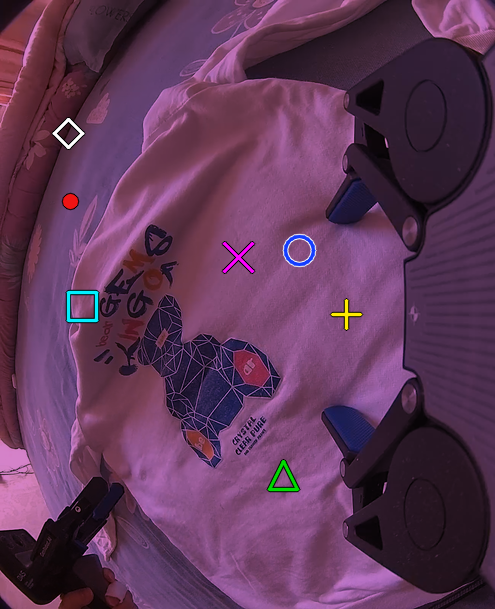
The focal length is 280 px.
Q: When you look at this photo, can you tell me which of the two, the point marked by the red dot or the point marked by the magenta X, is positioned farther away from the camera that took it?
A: the point marked by the red dot
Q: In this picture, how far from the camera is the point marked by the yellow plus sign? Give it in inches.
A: 5.4 in
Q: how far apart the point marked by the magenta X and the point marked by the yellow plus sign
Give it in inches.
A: 3.0 in
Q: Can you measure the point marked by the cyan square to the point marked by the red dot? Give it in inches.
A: 12.4 in
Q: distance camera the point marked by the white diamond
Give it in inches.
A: 19.1 in
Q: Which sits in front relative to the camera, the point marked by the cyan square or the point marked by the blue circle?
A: the point marked by the blue circle
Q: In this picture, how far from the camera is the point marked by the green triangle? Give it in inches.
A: 6.1 in
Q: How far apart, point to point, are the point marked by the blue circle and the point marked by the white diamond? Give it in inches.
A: 29.2 in
